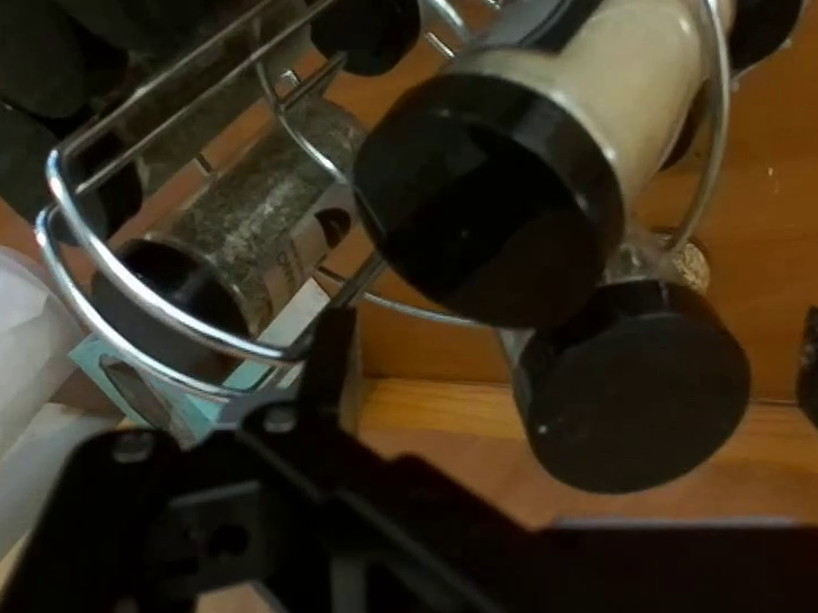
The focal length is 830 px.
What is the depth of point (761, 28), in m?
0.220
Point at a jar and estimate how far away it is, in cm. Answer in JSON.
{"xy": [16, 38], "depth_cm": 15.4}
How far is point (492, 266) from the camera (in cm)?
13.2
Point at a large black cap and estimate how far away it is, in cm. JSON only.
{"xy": [487, 187], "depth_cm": 12.5}
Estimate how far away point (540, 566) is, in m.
0.078
